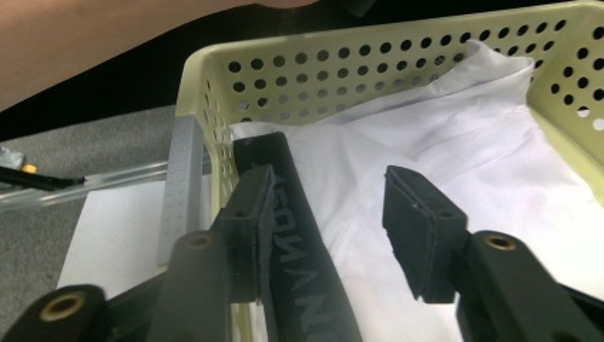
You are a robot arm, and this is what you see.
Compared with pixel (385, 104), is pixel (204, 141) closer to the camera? Yes
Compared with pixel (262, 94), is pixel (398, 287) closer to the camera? Yes
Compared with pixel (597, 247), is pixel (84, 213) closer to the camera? No
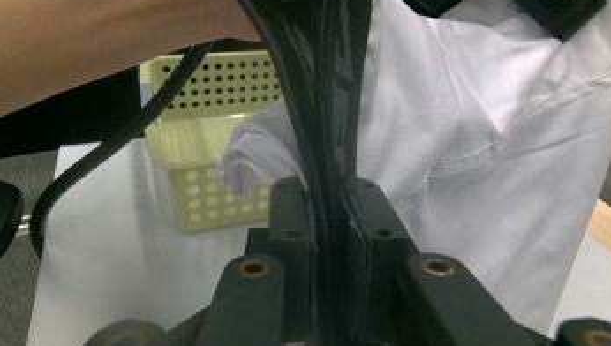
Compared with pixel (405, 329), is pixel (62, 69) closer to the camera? No
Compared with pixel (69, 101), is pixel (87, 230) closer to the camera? Yes
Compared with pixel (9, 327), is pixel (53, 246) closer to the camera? Yes
